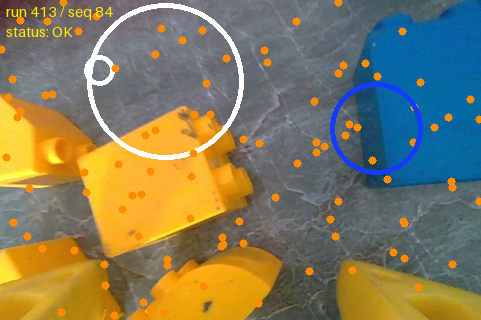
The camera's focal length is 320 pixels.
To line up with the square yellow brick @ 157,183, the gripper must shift left.
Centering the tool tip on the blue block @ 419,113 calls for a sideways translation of 5 cm right.
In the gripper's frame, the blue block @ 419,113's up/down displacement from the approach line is 5 cm up.
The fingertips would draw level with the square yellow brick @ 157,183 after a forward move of 1 cm.
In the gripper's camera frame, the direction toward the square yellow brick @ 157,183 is up.
